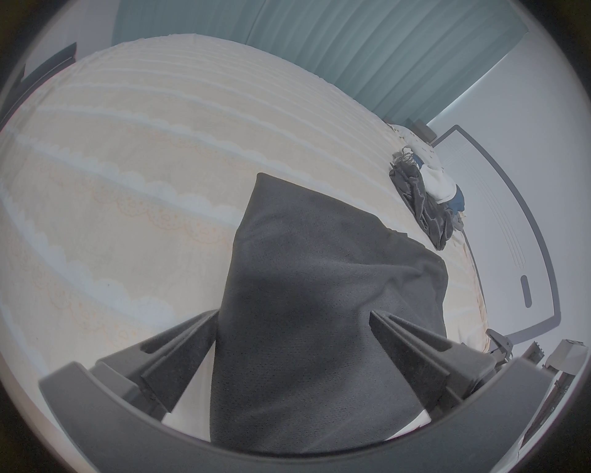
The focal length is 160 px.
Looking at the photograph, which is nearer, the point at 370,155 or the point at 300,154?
the point at 300,154

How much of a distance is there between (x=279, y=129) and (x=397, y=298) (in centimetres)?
25.0

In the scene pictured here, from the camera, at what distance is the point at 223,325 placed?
79 millimetres

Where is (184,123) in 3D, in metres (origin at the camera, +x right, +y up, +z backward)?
(-0.117, 0.121, -0.126)

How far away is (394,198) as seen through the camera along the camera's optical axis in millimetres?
279

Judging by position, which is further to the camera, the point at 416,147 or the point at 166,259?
the point at 416,147

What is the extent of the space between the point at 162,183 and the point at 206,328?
10.7cm

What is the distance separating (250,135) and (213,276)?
0.16 metres

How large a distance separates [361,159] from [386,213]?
0.418 ft

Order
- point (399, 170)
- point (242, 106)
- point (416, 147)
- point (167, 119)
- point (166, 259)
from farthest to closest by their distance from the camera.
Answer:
point (416, 147) > point (399, 170) > point (242, 106) > point (167, 119) > point (166, 259)

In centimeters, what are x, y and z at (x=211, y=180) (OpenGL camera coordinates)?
(-6.8, 4.6, -11.7)

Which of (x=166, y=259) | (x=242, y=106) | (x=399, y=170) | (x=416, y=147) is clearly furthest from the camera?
(x=416, y=147)

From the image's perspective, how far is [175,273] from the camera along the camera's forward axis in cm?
7.9

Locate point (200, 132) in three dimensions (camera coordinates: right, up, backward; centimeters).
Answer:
(-9.7, 10.6, -13.0)

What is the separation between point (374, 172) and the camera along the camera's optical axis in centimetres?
28.1

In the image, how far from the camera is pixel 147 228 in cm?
8.0

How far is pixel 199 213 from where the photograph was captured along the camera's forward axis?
0.335 feet

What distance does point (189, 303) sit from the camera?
0.08m

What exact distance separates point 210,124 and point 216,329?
0.633 ft

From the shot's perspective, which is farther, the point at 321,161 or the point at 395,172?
the point at 395,172

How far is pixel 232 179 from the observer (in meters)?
0.13

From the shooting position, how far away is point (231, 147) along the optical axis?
0.461 ft

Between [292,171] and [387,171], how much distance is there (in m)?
0.30
